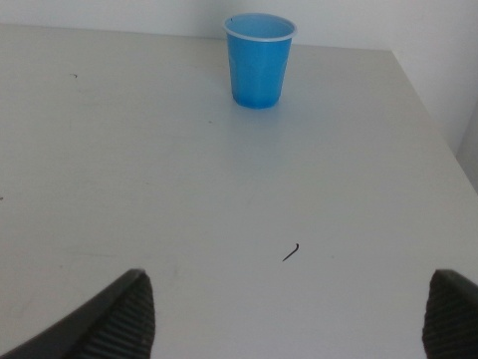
Question: What is the depth gap between the gripper fingertips and the cup, along the approach direction only? Round it.
Answer: roughly 36 centimetres

Question: Camera view: the cup left or right of the gripper?
Answer: left

